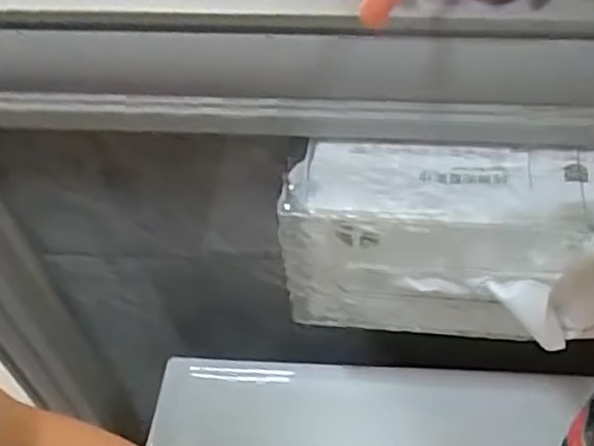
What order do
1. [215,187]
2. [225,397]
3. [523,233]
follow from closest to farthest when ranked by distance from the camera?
[523,233] → [215,187] → [225,397]

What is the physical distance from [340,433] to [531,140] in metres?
0.290

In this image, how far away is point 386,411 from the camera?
22.38 inches

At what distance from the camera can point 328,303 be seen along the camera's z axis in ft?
1.531

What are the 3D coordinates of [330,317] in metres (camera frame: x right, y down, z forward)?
(0.022, 0.063, 0.479)

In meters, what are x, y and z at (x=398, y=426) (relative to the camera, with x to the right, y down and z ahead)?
(0.081, 0.162, 0.569)

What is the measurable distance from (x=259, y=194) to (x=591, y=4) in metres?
0.247

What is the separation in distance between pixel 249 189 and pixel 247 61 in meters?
0.121

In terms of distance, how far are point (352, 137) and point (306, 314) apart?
12.0cm

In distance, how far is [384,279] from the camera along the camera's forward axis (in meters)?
0.441

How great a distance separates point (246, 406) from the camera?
1.956 feet

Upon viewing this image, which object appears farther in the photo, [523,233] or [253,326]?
[253,326]

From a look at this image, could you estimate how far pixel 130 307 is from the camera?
0.660m

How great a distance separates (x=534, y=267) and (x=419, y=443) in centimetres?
21.7

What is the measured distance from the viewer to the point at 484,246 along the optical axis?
0.409 m

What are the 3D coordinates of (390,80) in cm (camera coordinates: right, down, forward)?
(5.3, -7.7, 41.7)

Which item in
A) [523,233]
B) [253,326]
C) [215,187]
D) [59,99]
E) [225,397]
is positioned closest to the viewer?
[523,233]

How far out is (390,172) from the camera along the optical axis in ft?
1.428

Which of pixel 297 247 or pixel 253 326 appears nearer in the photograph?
pixel 297 247

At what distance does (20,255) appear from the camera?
595 mm

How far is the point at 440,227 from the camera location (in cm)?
40.5

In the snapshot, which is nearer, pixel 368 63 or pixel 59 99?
pixel 368 63
